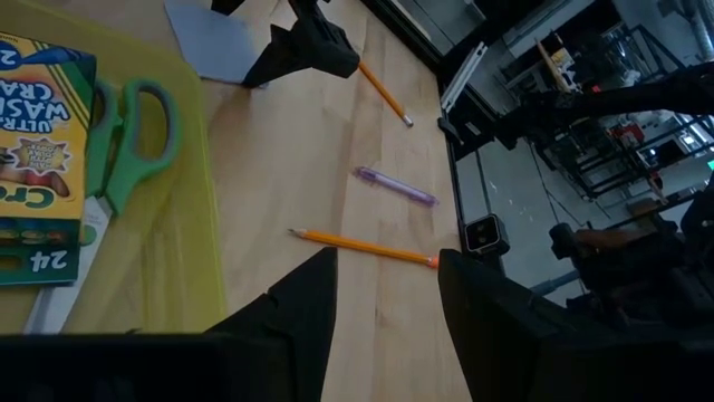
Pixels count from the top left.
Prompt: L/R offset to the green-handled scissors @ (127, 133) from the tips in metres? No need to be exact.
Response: 0.16 left

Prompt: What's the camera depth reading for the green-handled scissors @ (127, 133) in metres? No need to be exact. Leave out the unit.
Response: 0.22

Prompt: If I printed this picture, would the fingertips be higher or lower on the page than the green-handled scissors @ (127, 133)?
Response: lower

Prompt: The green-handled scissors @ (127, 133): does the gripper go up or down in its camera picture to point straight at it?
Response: up

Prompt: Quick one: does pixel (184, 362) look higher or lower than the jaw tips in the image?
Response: lower

